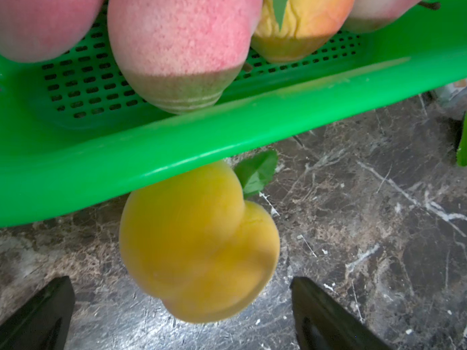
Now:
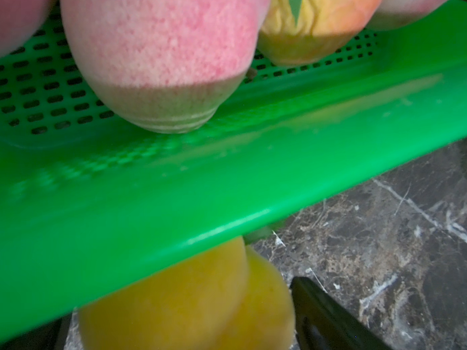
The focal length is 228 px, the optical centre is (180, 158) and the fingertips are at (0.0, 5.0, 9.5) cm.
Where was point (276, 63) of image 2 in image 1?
[269, 60]
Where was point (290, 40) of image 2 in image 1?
[279, 41]
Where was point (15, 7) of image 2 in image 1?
[76, 19]
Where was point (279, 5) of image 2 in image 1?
[269, 14]
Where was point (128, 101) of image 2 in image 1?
[156, 87]
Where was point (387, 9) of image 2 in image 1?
[361, 16]
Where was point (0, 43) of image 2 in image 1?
[62, 46]
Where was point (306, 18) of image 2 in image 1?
[290, 24]
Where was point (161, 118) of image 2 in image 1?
[180, 100]
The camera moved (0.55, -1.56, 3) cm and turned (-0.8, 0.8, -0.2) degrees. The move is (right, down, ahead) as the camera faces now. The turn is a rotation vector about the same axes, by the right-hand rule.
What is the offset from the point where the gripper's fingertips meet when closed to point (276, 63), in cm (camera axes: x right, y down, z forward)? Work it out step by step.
Same point in image 1: (269, 60)
Lens distortion: small
Corrected for the turn = (269, 60) rotated by (0.8, -0.8, 0.2) degrees = (266, 57)
Shift in x = 266 - 276 = -10 px
Pixels from centre = 266 - 180 = 86 px
Depth = (focal length * move right - pixels from centre * move ahead) / shift = (228 * 0.55 - 86 * 3) / (-10) = (125.4 - 258) / (-10) = -132.6 / (-10) = 13.3 cm
Right of the camera ≈ 5.6 cm
Down from the camera ≈ -5.3 cm
Offset = (right, down, depth) - fingertips = (5.6, -5.3, 13.3) - (0.0, 5.0, 9.5) = (5.6, -10.3, 3.8) cm
Would closing now pinch that exact spot? no
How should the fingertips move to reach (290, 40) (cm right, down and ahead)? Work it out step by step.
Same point in image 1: (279, 41)
Lens distortion: small
Corrected for the turn = (279, 41) rotated by (0.8, -0.8, 0.2) degrees = (276, 38)
Shift in x = 276 - 290 = -14 px
Pixels from centre = 276 - 180 = 96 px
Depth = (focal length * move right - pixels from centre * move ahead) / shift = (228 * 0.55 - 96 * 3) / (-14) = (125.4 - 288) / (-14) = -162.6 / (-14) = 11.6 cm
Right of the camera ≈ 5.6 cm
Down from the camera ≈ -5.7 cm
Offset = (right, down, depth) - fingertips = (5.6, -5.7, 11.6) - (0.0, 5.0, 9.5) = (5.6, -10.7, 2.1) cm
Would closing now pinch that exact spot? no
